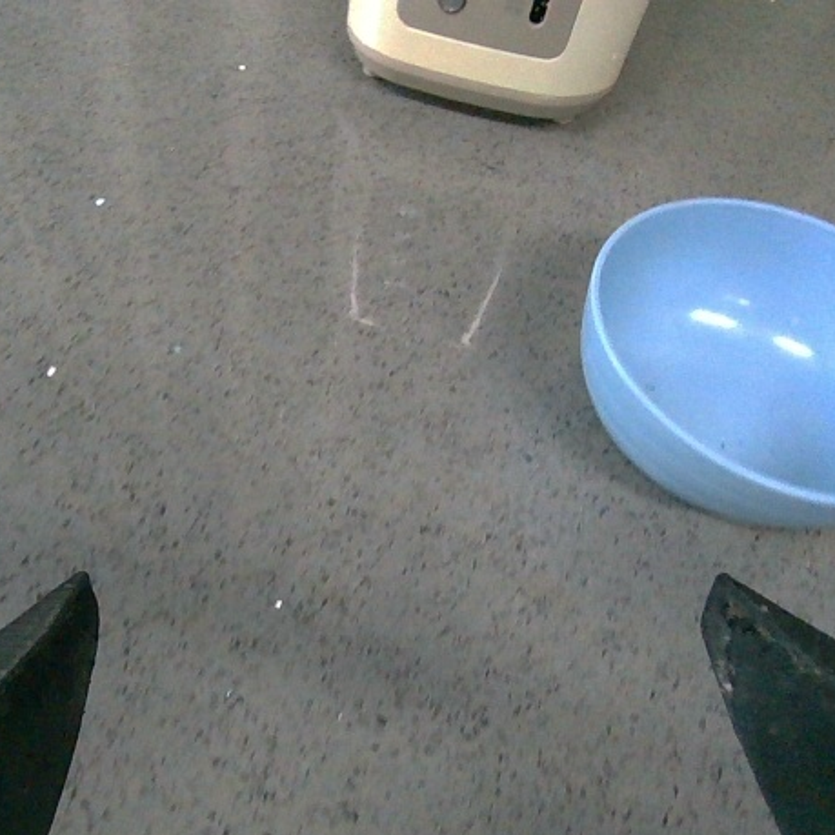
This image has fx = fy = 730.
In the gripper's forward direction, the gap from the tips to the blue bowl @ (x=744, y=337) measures 20.6cm.
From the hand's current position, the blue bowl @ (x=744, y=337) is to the right.
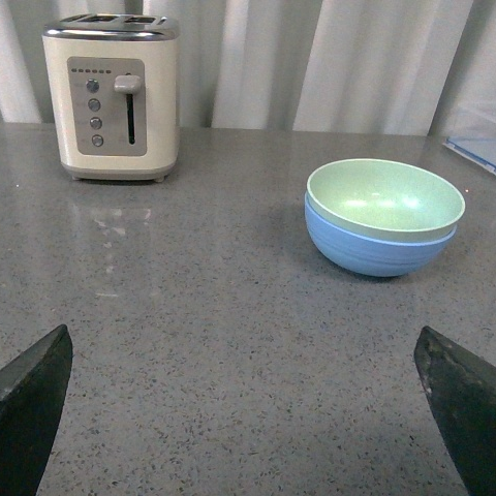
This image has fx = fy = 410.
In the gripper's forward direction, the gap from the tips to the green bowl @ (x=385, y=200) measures 31.5cm.
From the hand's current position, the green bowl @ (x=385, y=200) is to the right.
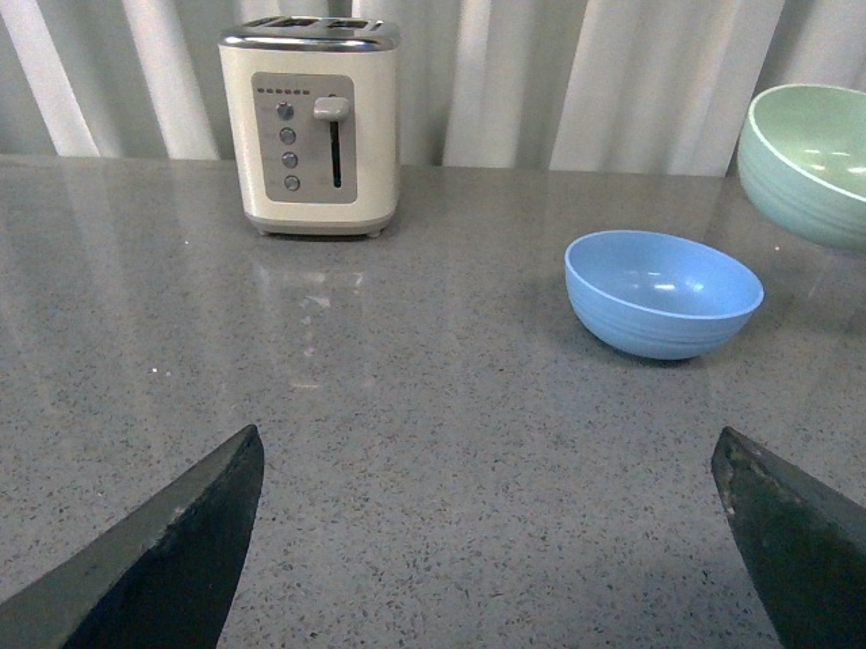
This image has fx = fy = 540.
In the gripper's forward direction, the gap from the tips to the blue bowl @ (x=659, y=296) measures 30.2cm.
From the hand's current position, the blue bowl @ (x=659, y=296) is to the right.
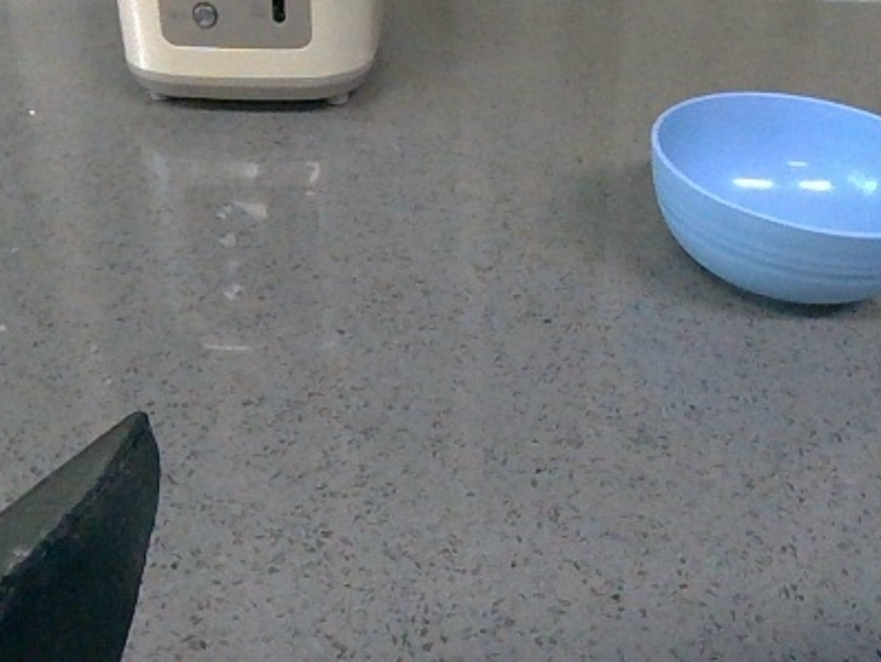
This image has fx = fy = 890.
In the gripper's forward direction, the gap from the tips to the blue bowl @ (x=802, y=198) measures 30.3cm.
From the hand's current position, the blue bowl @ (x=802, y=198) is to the right.
